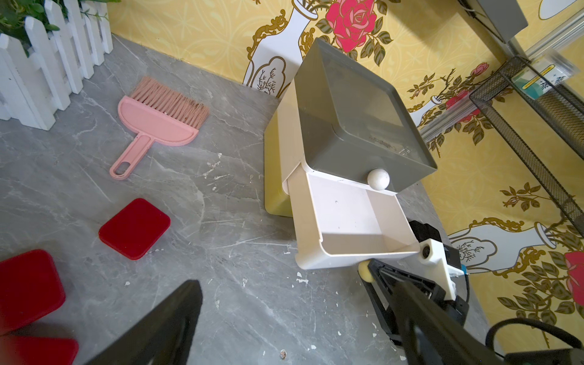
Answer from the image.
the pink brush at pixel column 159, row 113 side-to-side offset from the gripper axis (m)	0.235 to the left
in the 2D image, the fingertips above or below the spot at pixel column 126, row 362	above
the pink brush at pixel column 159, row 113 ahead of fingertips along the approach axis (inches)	11.9
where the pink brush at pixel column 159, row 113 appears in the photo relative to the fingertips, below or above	above
